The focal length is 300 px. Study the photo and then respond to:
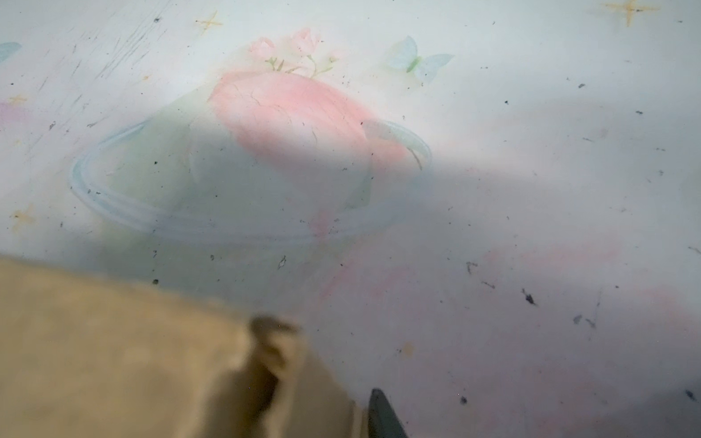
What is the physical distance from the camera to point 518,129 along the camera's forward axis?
0.674 ft

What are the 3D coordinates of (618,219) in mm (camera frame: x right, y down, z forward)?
(146, 0, 177)

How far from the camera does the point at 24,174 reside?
0.235 m

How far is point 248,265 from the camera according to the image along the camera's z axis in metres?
0.184

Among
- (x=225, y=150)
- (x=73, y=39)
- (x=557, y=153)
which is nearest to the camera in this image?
(x=557, y=153)

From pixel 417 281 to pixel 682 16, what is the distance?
25.4 centimetres

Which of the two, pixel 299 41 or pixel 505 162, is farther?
pixel 299 41

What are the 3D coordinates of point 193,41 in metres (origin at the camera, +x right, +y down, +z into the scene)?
(-0.147, -0.154, 0.277)

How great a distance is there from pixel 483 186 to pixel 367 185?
70 millimetres

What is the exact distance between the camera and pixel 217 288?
17.9cm

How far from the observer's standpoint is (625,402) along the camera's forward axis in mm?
142

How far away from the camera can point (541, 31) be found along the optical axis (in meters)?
0.237

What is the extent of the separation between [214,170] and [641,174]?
0.267 meters

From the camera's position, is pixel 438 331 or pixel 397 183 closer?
pixel 438 331

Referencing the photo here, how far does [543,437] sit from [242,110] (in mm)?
264

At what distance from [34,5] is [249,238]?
0.417m

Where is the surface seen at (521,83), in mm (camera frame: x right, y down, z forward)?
(116, -86, 220)

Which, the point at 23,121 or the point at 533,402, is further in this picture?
the point at 23,121

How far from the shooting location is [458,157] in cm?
20.1

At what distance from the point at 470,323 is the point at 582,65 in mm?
185

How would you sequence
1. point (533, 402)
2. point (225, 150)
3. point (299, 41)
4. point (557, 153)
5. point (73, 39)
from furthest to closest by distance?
1. point (73, 39)
2. point (299, 41)
3. point (225, 150)
4. point (557, 153)
5. point (533, 402)

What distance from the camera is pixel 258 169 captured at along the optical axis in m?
0.212

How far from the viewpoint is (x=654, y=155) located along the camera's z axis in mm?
190
